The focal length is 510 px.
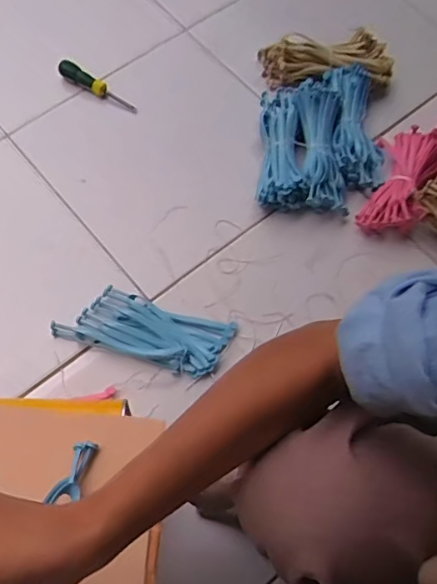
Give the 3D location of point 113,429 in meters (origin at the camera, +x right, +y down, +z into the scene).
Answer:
(-0.093, 0.122, 0.441)

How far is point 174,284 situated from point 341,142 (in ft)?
1.14

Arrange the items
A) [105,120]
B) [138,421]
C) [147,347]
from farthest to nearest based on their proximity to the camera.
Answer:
[105,120], [147,347], [138,421]

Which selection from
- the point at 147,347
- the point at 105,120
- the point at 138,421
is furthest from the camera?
the point at 105,120

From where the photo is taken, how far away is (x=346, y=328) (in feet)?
1.02

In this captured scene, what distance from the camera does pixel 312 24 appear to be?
1.20 metres

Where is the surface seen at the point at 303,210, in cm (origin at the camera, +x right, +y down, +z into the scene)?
(13.0, -12.4, 81.8)

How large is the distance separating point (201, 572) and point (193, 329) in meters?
0.34

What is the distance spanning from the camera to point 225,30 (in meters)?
1.10

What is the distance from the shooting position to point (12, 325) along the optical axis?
28.36 inches

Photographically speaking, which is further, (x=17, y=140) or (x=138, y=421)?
(x=17, y=140)

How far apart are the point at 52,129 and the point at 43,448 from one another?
619 millimetres

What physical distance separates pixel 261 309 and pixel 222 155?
13.69 inches

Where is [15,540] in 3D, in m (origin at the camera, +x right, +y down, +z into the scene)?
(-0.099, 0.121, 0.233)

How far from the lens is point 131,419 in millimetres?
446

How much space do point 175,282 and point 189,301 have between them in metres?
0.04

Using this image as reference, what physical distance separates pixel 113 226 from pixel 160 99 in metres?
0.26

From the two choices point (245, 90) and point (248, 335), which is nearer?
point (248, 335)

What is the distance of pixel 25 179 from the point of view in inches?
31.75

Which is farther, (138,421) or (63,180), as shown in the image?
(63,180)

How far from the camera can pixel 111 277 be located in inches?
29.75

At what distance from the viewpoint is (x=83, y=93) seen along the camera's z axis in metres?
0.89

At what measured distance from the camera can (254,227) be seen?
0.80 meters
